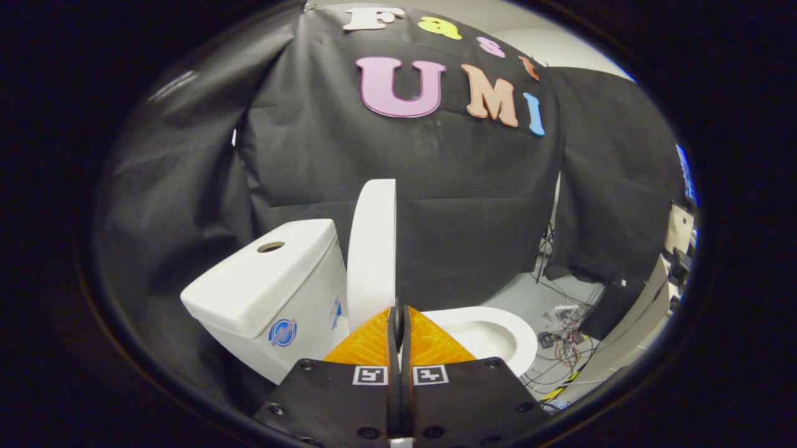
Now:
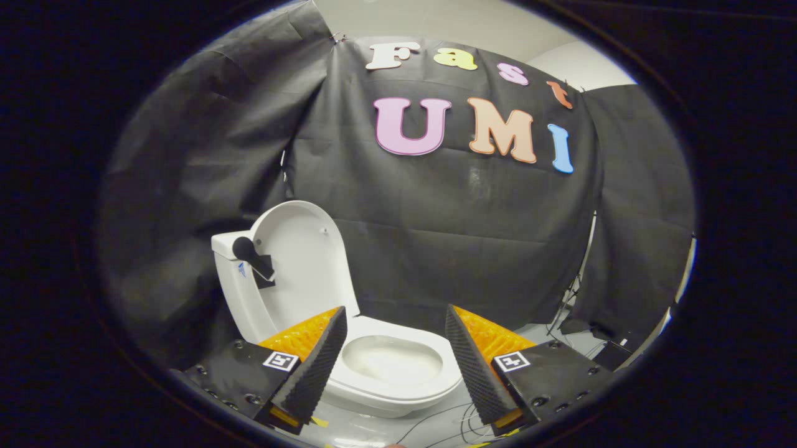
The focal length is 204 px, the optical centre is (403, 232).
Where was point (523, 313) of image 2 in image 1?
[516, 265]
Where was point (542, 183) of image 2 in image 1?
[523, 145]
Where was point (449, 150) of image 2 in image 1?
[446, 112]
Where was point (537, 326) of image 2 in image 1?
[524, 275]
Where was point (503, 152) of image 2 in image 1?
[494, 116]
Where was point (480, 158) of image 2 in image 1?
[474, 121]
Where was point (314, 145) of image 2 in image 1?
[277, 114]
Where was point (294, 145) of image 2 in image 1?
[250, 117]
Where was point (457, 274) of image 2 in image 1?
[462, 239]
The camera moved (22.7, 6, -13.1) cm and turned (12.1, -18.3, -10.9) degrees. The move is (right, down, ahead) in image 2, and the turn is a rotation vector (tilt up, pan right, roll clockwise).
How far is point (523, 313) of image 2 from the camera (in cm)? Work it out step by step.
Match in image 1: (516, 265)
Lens distortion: too large to triangulate
Depth ≈ 82.8 cm
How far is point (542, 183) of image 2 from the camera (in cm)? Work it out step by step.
Match in image 1: (523, 145)
Lens distortion: too large to triangulate
Depth ≈ 70.8 cm
